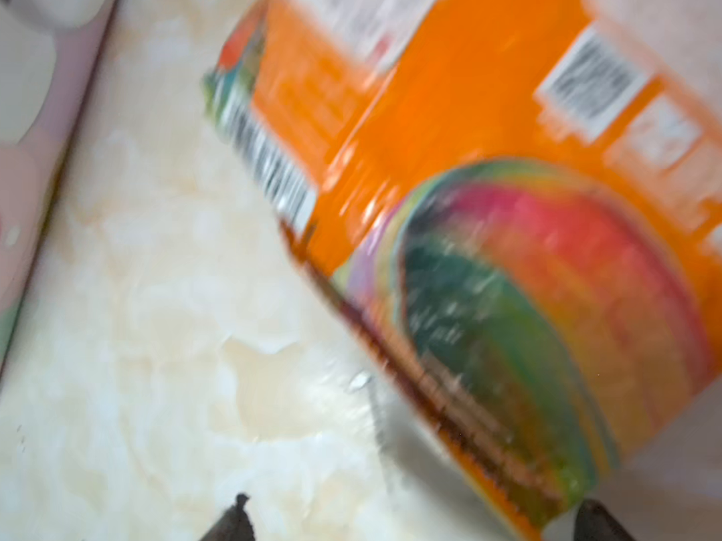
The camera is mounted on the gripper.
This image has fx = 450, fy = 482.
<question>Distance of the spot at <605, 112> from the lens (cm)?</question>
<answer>6.5</answer>
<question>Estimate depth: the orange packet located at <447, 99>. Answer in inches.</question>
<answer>3.0</answer>
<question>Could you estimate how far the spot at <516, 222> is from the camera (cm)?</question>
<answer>7.3</answer>
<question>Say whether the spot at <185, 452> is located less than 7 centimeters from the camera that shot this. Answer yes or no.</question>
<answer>No</answer>
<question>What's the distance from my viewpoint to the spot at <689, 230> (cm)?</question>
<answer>6.2</answer>
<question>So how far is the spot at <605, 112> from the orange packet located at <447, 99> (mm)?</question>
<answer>25</answer>
